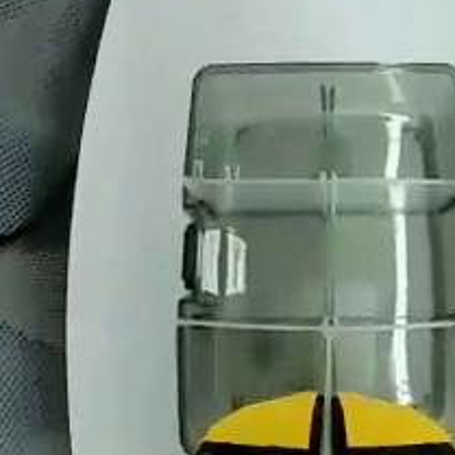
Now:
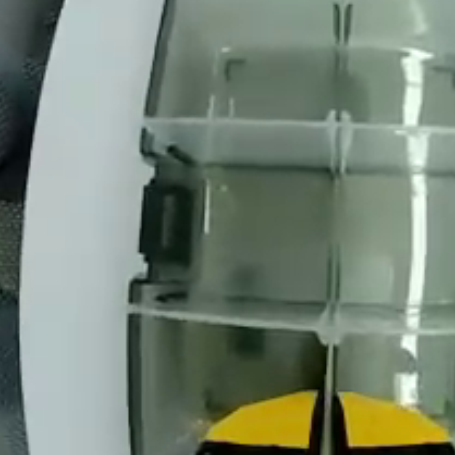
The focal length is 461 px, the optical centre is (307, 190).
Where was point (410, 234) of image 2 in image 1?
[389, 261]
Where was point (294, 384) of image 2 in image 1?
[301, 381]
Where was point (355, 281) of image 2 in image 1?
[347, 298]
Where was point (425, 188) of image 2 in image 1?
[404, 224]
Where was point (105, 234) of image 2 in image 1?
[151, 266]
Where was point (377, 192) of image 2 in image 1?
[361, 229]
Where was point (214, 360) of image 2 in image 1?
[242, 360]
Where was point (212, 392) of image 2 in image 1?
[236, 389]
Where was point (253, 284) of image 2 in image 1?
[267, 304]
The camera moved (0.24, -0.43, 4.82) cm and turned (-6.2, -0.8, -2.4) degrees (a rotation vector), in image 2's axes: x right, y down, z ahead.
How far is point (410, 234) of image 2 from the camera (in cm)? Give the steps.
Same point in image 1: (389, 261)
Lens distortion: small
With the camera's turn undone = (389, 261) rotated by (6.2, 0.8, 2.4) degrees = (393, 214)
Shift in y = 214 - 234 = -20 px
Pixels from centre = 214 - 190 = 24 px
Depth = (focal length * move down - pixels from centre * move ahead) / shift = (461 * (-0.43) - 24 * 4.82) / (-20) = (-198.23 - 115.68) / (-20) = -313.91 / (-20) = 15.7 cm
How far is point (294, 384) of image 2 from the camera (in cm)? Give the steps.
Same point in image 1: (301, 381)
Lens distortion: too large to triangulate
Depth ≈ 15.8 cm
